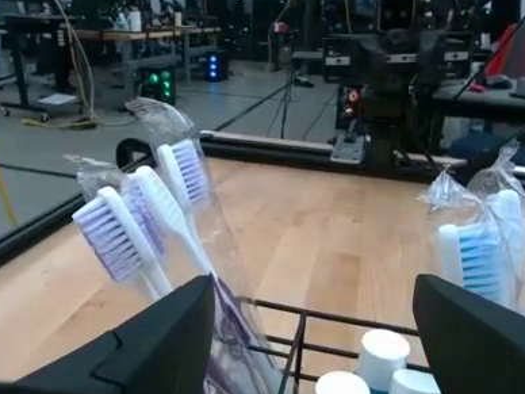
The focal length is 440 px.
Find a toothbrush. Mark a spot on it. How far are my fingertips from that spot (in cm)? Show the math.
Where the fingertips would meet: at (312, 289), depth ≈ 11.0 cm
Toothbrush: at (474, 267), depth ≈ 15.9 cm
Ahead = object depth - fingertip depth = 15.9 - 11.0 = 4.9 cm
Right of the fingertips ≈ 6.4 cm
Down from the fingertips ≈ 0.1 cm
Straight-line distance = √(ahead² + right² + down²) = √(4.9² + 6.4² + 0.1²) = 8.1 cm
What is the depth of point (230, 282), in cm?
21.3
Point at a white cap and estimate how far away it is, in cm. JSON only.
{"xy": [341, 389], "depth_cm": 18.0}
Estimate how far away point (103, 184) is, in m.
0.154
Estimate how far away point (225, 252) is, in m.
0.211
